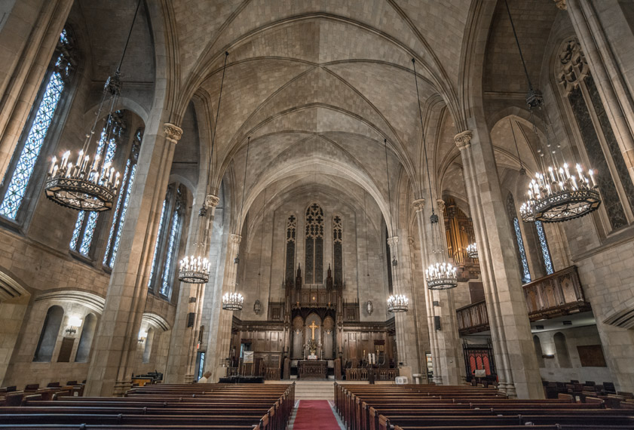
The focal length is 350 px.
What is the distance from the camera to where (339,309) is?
1028 inches

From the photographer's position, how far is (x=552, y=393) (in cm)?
1229

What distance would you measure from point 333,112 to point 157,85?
1035 centimetres

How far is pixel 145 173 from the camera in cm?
979

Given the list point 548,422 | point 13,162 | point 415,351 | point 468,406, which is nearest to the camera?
point 548,422

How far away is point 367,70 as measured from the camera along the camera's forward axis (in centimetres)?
1587

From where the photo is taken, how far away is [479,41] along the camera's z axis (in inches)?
442

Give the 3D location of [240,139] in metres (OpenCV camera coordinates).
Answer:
(-3.93, -3.91, 18.00)

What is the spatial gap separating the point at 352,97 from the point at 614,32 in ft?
41.3

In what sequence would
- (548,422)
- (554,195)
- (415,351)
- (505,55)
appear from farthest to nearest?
(415,351), (505,55), (554,195), (548,422)

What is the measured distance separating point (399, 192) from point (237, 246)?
1052 cm

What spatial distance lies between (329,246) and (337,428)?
2075 centimetres

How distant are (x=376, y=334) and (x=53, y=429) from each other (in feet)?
81.4

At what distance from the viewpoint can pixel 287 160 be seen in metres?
23.0

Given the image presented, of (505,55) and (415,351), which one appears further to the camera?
(415,351)

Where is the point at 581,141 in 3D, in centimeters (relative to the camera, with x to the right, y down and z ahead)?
(824, -229, 1085)

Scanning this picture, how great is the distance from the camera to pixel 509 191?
66.0 ft

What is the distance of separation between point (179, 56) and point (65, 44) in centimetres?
373

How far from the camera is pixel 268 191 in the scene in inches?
1061

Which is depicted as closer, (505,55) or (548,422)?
(548,422)

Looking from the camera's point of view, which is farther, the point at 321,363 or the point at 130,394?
the point at 321,363

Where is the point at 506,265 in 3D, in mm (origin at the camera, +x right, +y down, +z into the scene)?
(5070, 1363, 9336)

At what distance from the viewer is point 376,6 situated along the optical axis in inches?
496
